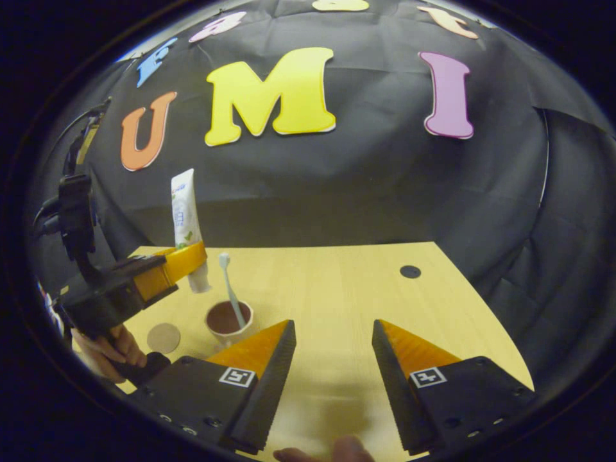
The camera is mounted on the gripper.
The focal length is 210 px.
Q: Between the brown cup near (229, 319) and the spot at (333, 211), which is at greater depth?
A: It would be the spot at (333, 211).
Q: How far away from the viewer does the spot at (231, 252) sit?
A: Looks like 61.2 centimetres.
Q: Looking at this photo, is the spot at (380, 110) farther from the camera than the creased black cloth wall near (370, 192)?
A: No
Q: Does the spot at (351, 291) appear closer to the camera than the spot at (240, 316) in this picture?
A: No
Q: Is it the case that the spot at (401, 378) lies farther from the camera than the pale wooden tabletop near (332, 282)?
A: No
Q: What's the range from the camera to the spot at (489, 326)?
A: Approximately 24.7 centimetres.
